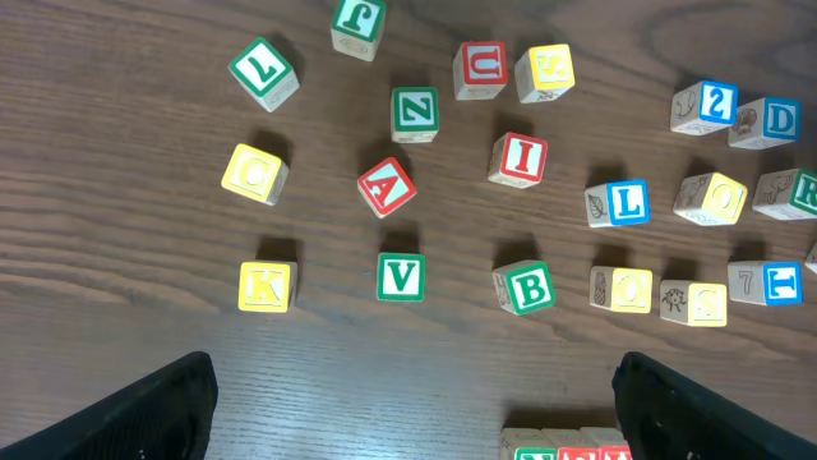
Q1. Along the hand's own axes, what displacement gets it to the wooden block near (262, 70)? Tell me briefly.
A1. You'd move 95 mm left, 47 mm up and 211 mm forward.

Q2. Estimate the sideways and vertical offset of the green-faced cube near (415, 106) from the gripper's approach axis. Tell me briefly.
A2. You'd move 3 mm right and 25 mm up.

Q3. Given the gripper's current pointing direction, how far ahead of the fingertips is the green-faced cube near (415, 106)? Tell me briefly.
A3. About 212 mm, forward only.

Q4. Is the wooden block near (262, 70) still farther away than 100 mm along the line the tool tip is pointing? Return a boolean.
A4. true

